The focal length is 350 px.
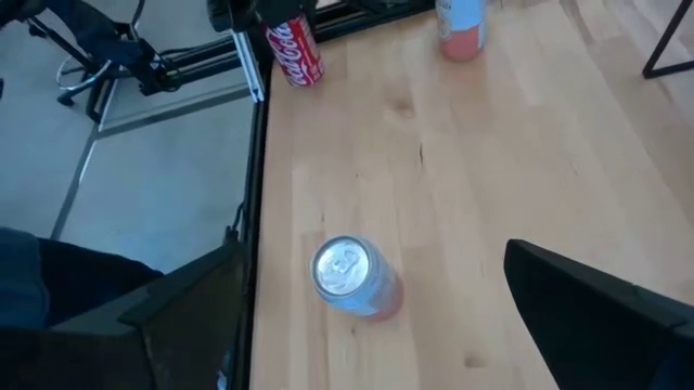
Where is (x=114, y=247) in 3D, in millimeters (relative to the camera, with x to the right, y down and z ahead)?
(-1112, 259, 1681)

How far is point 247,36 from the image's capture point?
59.7cm

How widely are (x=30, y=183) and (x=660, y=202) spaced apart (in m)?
2.87

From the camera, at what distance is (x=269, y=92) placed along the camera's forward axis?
62.1cm

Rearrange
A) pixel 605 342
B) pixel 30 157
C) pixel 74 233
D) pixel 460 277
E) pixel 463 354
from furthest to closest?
pixel 30 157, pixel 74 233, pixel 460 277, pixel 463 354, pixel 605 342

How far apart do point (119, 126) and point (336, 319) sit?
231.4cm

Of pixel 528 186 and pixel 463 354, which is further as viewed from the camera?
pixel 528 186

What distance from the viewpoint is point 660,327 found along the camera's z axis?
61 mm

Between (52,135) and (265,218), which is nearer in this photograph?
(265,218)

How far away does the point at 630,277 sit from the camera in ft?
1.09

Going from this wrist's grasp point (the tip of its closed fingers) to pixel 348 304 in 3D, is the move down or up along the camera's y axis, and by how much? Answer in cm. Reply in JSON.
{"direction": "down", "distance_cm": 7.5}

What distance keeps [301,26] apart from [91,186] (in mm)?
1986

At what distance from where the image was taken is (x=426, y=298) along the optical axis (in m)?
0.38

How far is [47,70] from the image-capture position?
9.096 ft

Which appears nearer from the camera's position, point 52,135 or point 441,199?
point 441,199

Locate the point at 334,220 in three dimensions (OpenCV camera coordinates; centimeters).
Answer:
(-1.5, 3.5, 45.9)

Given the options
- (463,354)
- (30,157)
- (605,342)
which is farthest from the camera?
(30,157)

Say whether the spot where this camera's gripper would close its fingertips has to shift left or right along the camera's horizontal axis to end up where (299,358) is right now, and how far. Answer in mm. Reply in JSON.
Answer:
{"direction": "left", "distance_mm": 62}

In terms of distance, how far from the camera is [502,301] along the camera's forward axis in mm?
357

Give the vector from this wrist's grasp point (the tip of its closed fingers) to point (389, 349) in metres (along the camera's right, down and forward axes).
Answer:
(0.036, 0.144, 0.259)

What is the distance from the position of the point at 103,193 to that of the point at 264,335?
1924mm

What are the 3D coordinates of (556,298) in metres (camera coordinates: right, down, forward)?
(0.052, 0.026, 0.085)

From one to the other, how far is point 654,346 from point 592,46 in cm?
53.6

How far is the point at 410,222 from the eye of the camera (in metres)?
0.43

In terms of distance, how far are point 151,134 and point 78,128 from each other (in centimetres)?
67.5

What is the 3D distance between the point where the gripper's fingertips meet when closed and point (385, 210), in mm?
337

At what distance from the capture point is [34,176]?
85.19 inches
